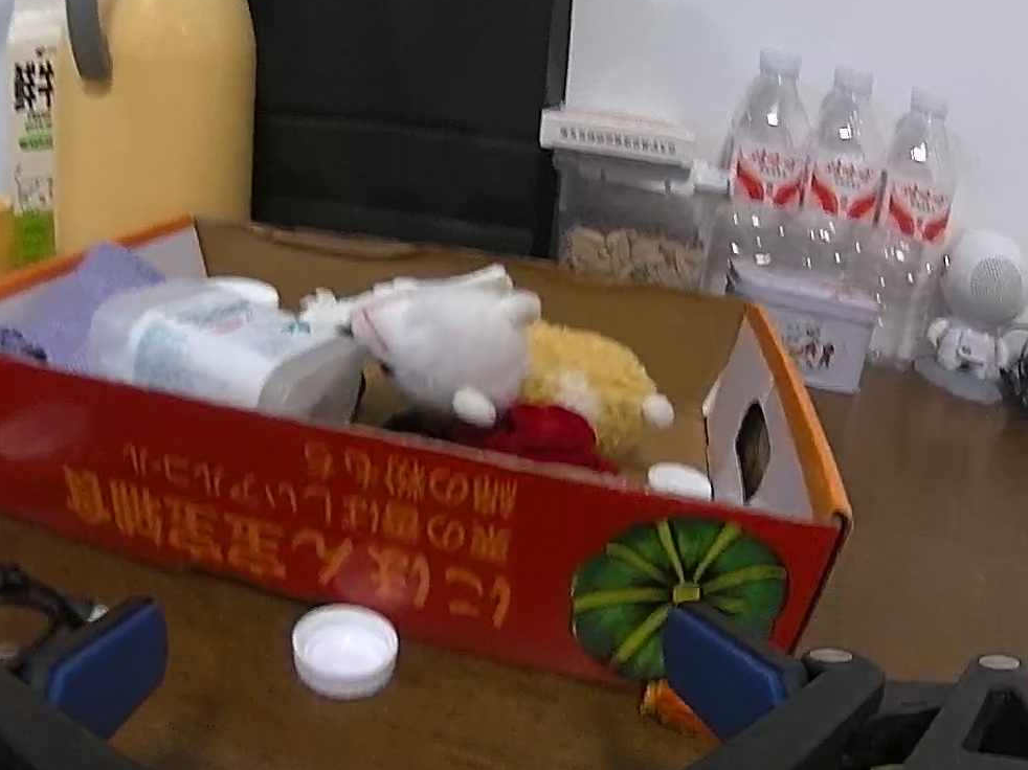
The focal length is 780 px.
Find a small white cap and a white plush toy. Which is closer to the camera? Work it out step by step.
Small white cap: at (344, 652), depth ≈ 21.3 cm
White plush toy: at (460, 338), depth ≈ 25.8 cm
Depths: 21.3 < 25.8
Answer: small white cap
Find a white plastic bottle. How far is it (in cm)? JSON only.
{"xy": [219, 343], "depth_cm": 24.9}
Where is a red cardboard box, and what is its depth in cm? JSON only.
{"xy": [313, 505], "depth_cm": 21.7}
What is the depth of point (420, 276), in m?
0.416
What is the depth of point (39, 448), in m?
0.242
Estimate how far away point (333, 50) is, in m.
0.519
